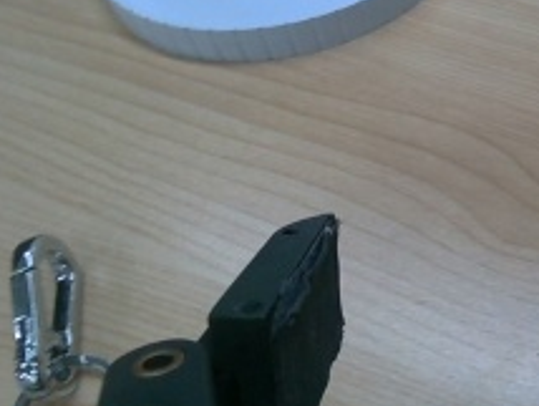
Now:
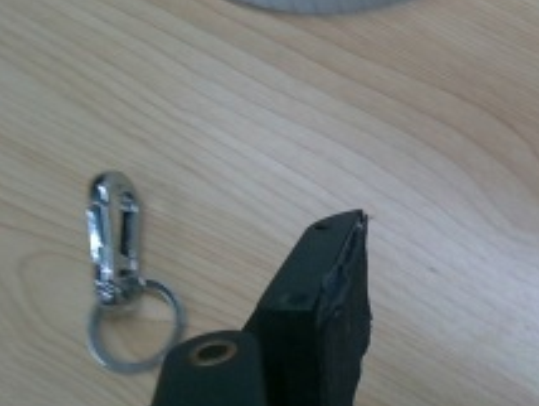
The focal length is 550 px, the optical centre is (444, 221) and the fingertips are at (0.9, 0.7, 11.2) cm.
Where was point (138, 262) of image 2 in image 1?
[75, 338]
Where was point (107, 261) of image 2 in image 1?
[31, 334]
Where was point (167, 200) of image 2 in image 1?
[111, 266]
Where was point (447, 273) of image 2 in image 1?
[437, 304]
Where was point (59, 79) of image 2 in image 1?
out of view
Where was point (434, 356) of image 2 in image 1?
[432, 402]
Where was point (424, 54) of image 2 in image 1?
[386, 83]
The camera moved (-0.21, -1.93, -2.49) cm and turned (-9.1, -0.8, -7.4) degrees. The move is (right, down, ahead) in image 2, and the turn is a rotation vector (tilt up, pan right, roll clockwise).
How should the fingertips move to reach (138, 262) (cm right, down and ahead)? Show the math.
Same point in image 1: (75, 338)
Lens distortion: small
Corrected for the turn = (75, 338) rotated by (9.1, 0.8, 7.4) degrees = (85, 202)
Shift in y = 202 − 262 = -60 px
Pixels from centre = 202 − 221 = -19 px
Depth = (focal length × move down − pixels from centre × move ahead) ÷ shift = (550 × (-1.93) − (-19) × (-2.49)) ÷ (-60) = (-1061.5 − 47.31) ÷ (-60) = -1108.81 ÷ (-60) = 18.5 cm
Right of the camera = (x − centre x) × depth ÷ focal length = (138 − 444) × 18.5 ÷ 550 = -10.3 cm
Down from the camera = (y − centre y) × depth ÷ focal length = (262 − 221) × 18.5 ÷ 550 = 1.4 cm
Offset = (right, down, depth) − fingertips = (-10.3, 1.4, 18.5) − (0.9, 0.7, 11.2) = (-11.2, 0.7, 7.3) cm
Is that point where the fingertips would close? no
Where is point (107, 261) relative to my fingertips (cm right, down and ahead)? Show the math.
Same point in image 1: (31, 334)
Lens distortion: small
Corrected for the turn = (31, 334) rotated by (9.1, 0.8, 7.4) degrees = (42, 193)
Shift in y = 193 − 261 = -68 px
Pixels from centre = 193 − 221 = -28 px
Depth = (focal length × move down − pixels from centre × move ahead) ÷ shift = (550 × (-1.93) − (-28) × (-2.49)) ÷ (-68) = (-1061.5 − 69.72) ÷ (-68) = -1131.22 ÷ (-68) = 16.6 cm
Right of the camera = (x − centre x) × depth ÷ focal length = (107 − 444) × 16.6 ÷ 550 = -10.2 cm
Down from the camera = (y − centre y) × depth ÷ focal length = (261 − 221) × 16.6 ÷ 550 = 1.2 cm
Offset = (right, down, depth) − fingertips = (-10.2, 1.2, 16.6) − (0.9, 0.7, 11.2) = (-11.1, 0.5, 5.4) cm
Is that point where the fingertips would close? no
